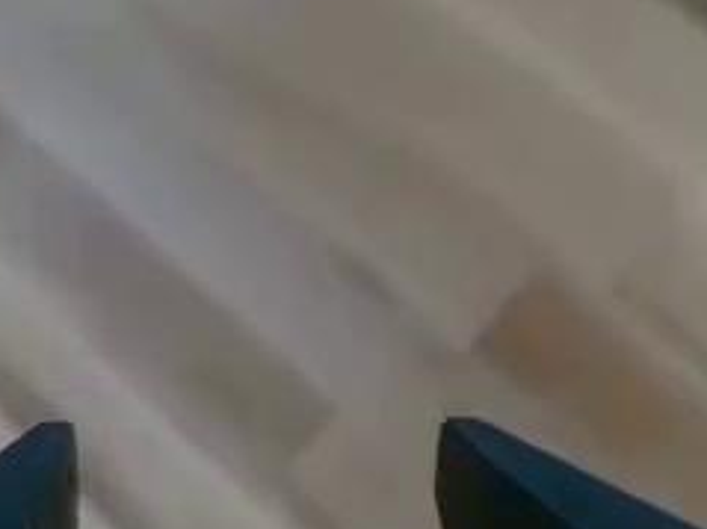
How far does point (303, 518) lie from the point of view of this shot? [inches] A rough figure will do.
Close to 13 in.

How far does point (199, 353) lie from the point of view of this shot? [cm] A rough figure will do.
Point (199, 353) sits about 34 cm away.

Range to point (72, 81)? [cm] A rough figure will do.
Roughly 37 cm.

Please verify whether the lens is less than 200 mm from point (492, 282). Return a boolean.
false

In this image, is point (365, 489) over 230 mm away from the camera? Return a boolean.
true

